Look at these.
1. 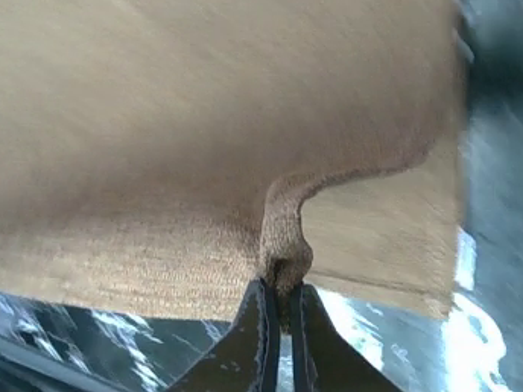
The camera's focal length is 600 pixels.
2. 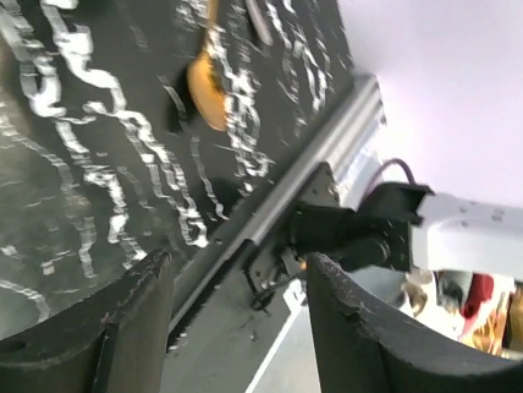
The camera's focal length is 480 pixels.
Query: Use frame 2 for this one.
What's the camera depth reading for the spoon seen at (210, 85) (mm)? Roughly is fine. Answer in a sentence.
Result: The camera is separated from the spoon seen at (210, 85) by 422 mm.
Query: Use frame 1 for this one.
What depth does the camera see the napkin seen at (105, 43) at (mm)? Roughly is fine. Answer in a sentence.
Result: The napkin seen at (105, 43) appears at a camera distance of 243 mm.
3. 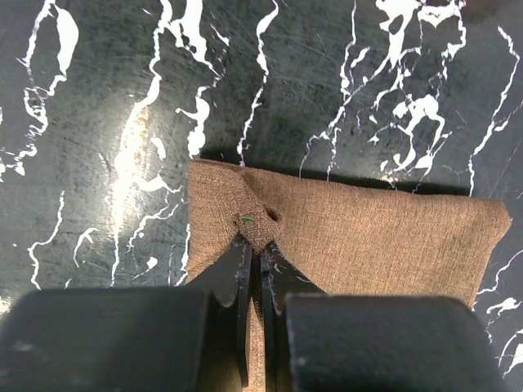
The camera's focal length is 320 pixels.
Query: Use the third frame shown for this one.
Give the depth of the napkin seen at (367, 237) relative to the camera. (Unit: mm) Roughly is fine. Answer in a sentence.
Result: The napkin seen at (367, 237) sits 168 mm from the camera.
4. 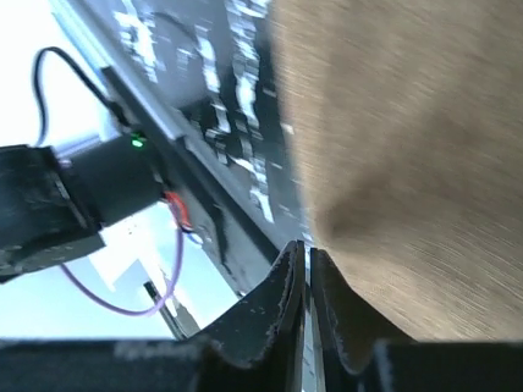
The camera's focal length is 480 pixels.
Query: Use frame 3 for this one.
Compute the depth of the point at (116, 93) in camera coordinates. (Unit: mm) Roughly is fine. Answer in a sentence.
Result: The point at (116, 93) sits 157 mm from the camera.
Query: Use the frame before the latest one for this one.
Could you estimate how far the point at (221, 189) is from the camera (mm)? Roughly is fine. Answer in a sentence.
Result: The camera sees the point at (221, 189) at a depth of 137 mm.
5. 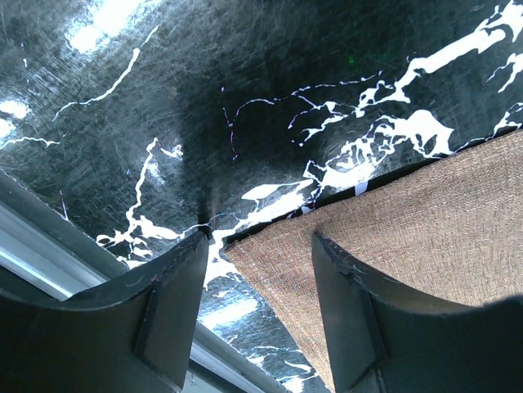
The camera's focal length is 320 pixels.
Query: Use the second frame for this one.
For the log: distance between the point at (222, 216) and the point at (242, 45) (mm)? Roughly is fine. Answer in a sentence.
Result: The direct distance between the point at (222, 216) and the point at (242, 45) works out to 171 mm.
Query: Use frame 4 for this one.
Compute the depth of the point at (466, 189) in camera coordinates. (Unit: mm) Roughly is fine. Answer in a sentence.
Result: Looking through the camera, the point at (466, 189) is about 114 mm away.
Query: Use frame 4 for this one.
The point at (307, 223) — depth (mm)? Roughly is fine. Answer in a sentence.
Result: The range from the camera to the point at (307, 223) is 217 mm.
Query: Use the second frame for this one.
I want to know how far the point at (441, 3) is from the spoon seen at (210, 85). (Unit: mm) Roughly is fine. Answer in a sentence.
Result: The spoon seen at (210, 85) lies at a distance from the point at (441, 3) of about 372 mm.
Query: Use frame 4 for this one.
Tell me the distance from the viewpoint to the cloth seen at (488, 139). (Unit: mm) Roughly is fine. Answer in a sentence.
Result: Along the camera's viewing axis, the cloth seen at (488, 139) is 103 mm out.
